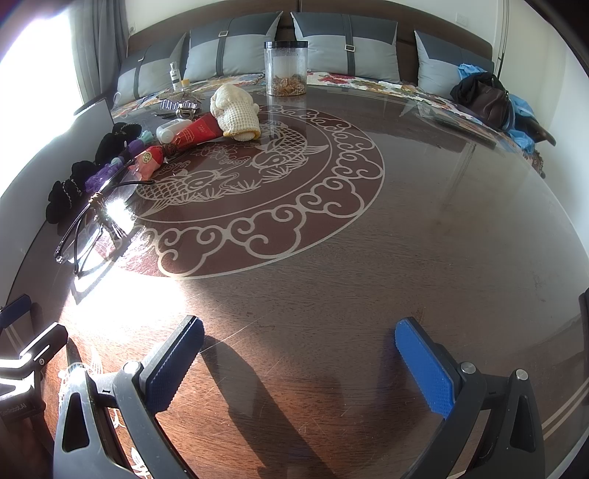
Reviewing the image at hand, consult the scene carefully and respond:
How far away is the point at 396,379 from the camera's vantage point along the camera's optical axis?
0.313ft

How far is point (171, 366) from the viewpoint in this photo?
0.07 metres

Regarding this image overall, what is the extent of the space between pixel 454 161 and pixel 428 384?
11.07 inches

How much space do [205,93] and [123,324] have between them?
0.57m

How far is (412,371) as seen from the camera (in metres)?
0.09

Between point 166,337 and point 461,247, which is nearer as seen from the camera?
point 166,337

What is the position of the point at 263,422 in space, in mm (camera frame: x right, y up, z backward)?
(-16, -80, -85)

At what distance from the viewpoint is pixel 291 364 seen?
0.337ft

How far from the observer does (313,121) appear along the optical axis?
0.27m

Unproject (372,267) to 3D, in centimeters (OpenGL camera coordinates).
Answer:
(4.6, -0.9, -13.6)

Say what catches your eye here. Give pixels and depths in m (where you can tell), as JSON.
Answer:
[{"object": "cream knitted mitt", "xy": [236, 111], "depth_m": 0.217}, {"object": "clear jar", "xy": [285, 68]}, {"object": "red tube", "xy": [197, 133], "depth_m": 0.220}, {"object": "dark bag", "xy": [486, 98]}]

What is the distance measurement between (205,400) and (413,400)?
0.347 ft

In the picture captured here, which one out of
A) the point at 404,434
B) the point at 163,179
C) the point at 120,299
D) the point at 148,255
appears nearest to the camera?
the point at 404,434

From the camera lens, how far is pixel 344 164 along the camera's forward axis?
20.3cm

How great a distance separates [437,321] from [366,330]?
0.05 m

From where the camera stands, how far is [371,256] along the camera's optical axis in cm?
14.1

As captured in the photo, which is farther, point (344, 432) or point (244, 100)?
point (244, 100)

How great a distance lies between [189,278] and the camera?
0.429ft
